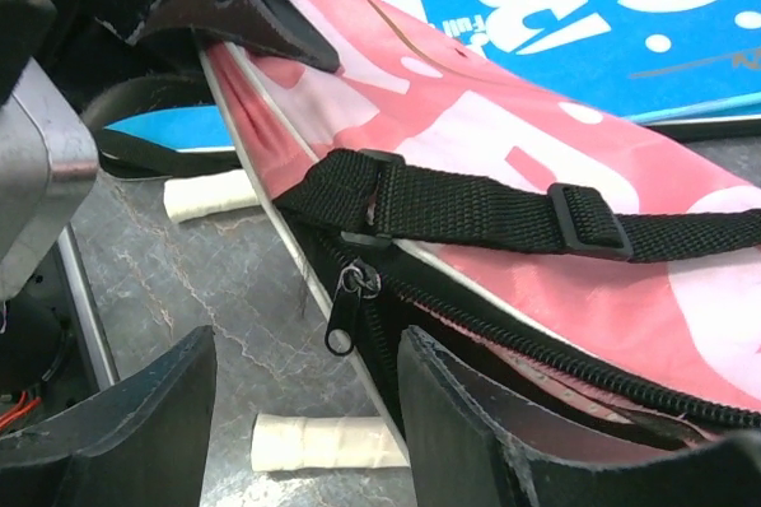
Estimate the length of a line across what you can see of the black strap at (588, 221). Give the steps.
Real size: about 12.9 cm
Edges: (299, 184), (758, 244)
Apparent size = sqrt((758 - 299)^2 + (244 - 184)^2) = 463 px
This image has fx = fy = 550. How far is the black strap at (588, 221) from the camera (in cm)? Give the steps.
Distance = focal length * real size / apparent size = 550 * 12.9 / 463 = 15.3 cm
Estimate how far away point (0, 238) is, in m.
0.08
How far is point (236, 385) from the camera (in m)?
0.33
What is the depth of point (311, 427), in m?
0.29
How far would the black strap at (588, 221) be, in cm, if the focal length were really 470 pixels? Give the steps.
Distance = focal length * real size / apparent size = 470 * 12.9 / 463 = 13.1 cm
